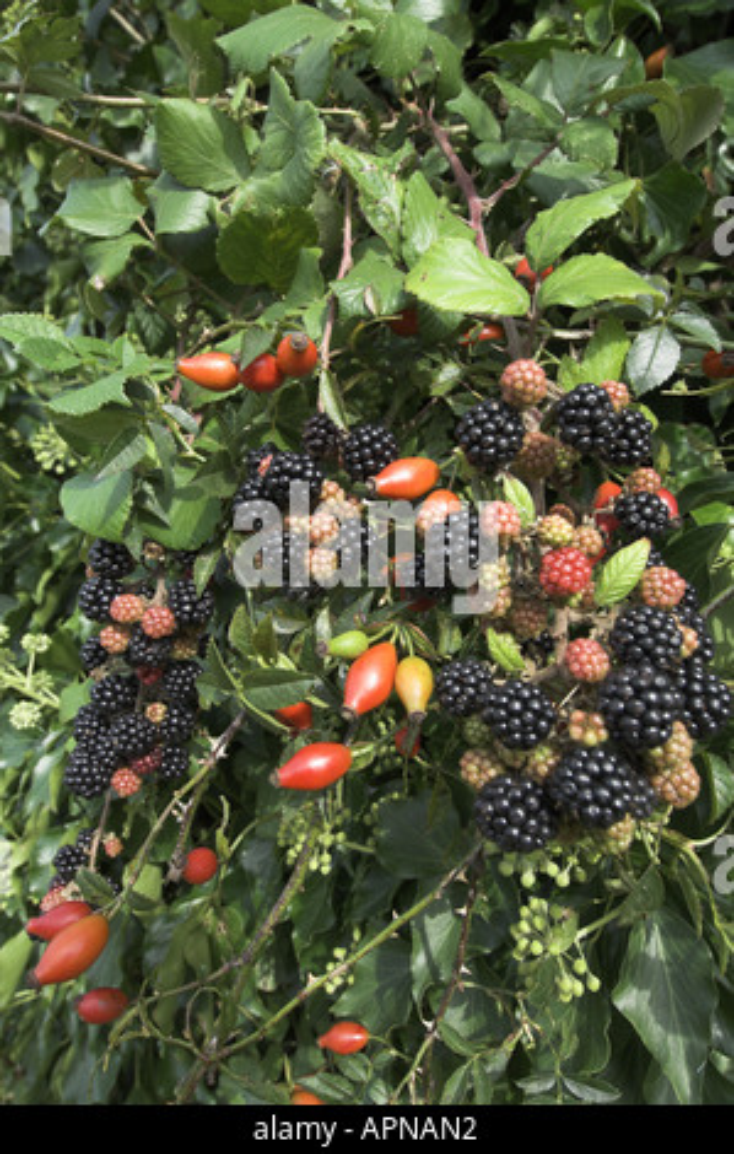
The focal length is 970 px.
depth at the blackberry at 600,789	176mm
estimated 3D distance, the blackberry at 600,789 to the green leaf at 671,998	80mm
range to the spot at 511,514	194mm
